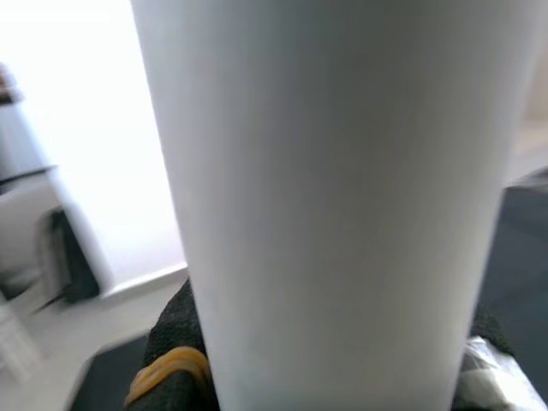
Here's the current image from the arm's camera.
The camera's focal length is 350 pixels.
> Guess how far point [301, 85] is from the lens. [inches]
1.7in
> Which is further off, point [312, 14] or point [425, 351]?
Point [425, 351]
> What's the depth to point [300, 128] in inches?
1.7in
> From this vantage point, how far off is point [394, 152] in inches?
1.8in
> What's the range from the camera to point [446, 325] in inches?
2.4in
